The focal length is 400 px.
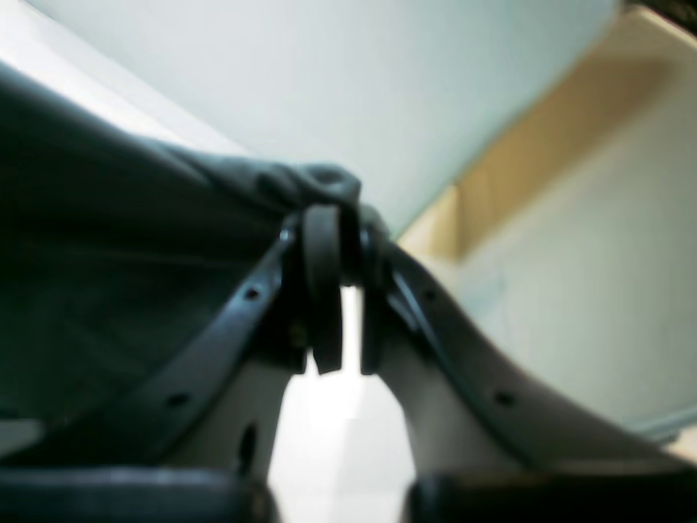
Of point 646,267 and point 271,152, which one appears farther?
point 271,152

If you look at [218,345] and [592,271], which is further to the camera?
[592,271]

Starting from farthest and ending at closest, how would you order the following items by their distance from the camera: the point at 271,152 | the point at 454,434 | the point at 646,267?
the point at 271,152 > the point at 646,267 > the point at 454,434

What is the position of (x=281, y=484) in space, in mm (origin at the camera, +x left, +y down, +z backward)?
(64, 213, -378)

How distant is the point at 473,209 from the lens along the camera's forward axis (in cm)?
80.2

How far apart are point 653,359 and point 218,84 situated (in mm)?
582

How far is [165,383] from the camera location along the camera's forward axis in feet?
0.198

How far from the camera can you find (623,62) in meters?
0.578

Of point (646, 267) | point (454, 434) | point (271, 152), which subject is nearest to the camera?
point (454, 434)

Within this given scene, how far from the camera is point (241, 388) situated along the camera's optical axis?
0.067 metres

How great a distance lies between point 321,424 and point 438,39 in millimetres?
440

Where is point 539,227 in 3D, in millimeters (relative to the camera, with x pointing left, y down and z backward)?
(-278, -49, -581)

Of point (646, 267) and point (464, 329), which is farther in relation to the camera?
point (646, 267)

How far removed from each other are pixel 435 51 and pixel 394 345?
1.458 ft

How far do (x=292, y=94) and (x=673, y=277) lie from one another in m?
0.467

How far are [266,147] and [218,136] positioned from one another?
7.0 cm

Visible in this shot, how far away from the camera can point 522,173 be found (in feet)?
2.286

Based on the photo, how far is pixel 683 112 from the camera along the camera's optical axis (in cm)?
45.5

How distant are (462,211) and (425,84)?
1.359 ft

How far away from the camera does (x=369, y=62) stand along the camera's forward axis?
0.471 m

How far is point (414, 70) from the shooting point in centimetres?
46.4

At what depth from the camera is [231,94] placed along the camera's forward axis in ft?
1.781

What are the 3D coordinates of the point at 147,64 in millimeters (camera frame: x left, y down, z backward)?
(274, -268, -537)
